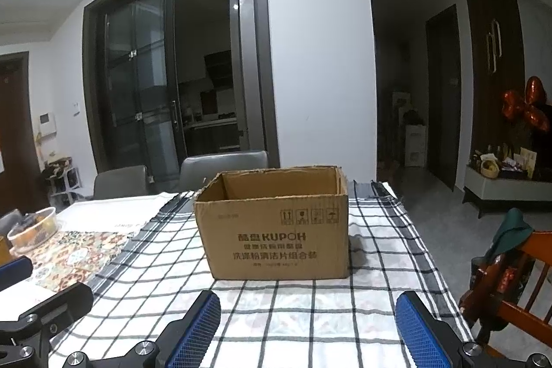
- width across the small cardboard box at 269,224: 9.0 inches
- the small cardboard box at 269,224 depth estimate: 15.3 inches
